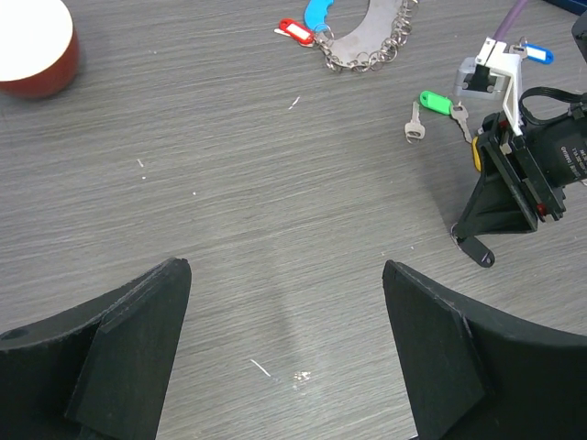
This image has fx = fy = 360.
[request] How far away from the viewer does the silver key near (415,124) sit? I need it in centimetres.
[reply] 43.3
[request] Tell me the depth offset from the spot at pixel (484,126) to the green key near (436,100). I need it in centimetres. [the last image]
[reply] 10.5
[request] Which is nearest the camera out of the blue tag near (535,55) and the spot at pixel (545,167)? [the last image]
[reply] spot at pixel (545,167)
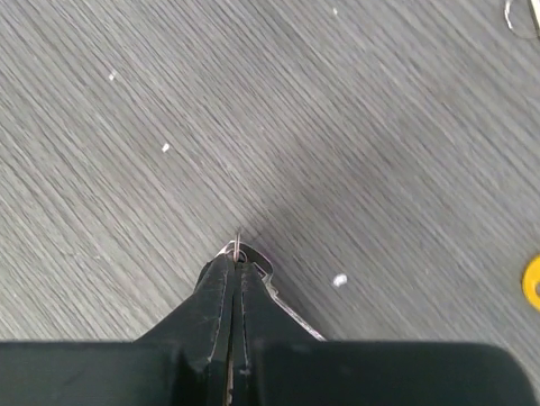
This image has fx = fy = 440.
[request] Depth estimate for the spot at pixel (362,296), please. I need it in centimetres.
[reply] 15.8
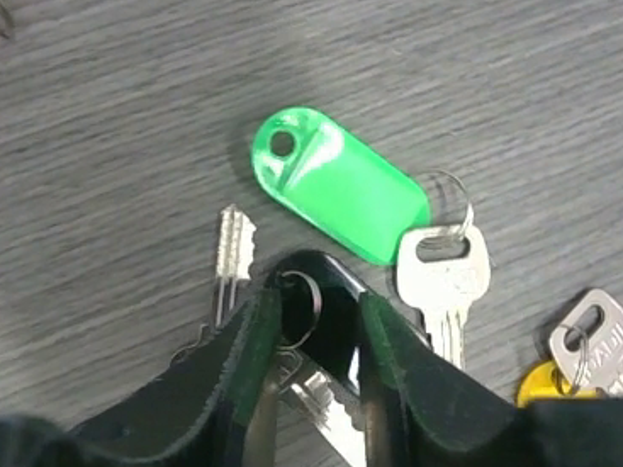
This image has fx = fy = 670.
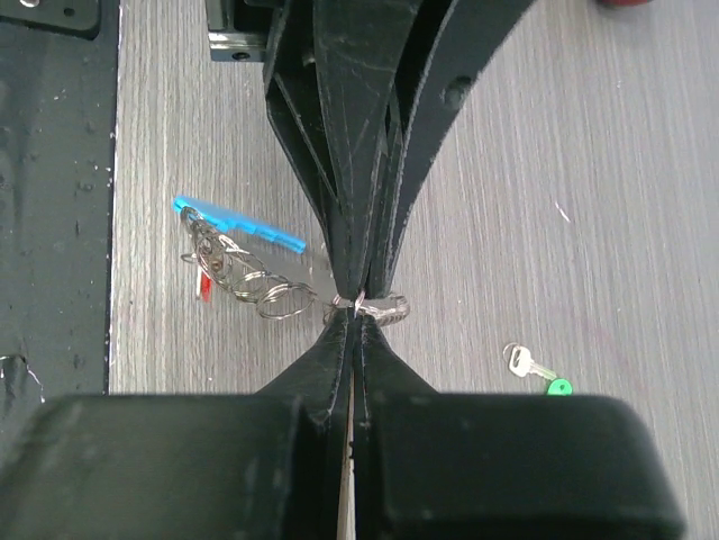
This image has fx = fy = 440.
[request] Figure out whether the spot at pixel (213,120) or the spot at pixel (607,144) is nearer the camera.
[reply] spot at pixel (213,120)
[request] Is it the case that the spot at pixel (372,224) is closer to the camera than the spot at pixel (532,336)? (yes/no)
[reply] yes
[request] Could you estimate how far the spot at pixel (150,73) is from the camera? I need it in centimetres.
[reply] 28.9
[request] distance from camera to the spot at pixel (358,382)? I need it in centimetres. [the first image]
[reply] 34.3
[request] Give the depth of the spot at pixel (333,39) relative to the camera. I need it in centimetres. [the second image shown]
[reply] 16.1
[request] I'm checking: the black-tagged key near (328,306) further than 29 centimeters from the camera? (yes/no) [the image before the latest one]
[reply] no
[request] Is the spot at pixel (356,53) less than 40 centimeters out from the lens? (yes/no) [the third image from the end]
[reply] yes
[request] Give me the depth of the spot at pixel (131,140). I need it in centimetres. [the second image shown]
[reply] 16.4
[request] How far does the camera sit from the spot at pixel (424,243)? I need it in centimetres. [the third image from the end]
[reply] 15.7
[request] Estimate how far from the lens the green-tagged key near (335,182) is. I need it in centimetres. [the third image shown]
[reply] 15.2
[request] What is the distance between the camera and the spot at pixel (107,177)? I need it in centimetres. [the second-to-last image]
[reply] 15.3
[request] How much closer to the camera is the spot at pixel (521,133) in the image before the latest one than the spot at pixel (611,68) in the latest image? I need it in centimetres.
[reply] 29.5
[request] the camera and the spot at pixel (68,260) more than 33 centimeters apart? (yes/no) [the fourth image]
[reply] no
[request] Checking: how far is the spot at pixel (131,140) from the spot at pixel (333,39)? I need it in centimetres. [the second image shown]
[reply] 8.2
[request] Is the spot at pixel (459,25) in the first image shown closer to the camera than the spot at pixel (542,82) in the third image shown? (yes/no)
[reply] no
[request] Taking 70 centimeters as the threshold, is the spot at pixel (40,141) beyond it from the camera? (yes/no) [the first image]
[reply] no
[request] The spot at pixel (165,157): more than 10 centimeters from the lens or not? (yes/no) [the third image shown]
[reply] yes
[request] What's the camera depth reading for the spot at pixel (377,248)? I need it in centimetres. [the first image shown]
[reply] 38.4
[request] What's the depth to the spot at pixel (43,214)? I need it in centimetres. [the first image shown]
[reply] 35.3
